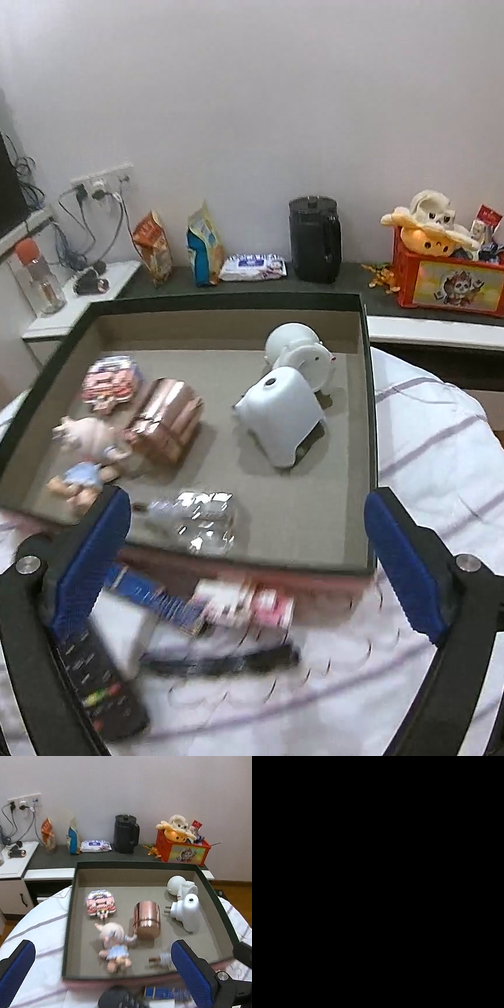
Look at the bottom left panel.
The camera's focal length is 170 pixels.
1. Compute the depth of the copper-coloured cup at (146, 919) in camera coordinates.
Around 25.5 cm.
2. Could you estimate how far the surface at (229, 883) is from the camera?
160.1 cm from the camera.
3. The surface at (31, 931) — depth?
Roughly 25.1 cm.
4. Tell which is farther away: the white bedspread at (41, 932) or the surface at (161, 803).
That's the surface at (161, 803).
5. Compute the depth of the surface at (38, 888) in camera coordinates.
Looks like 87.6 cm.
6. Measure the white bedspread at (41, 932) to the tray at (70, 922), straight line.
They're about 7.0 cm apart.
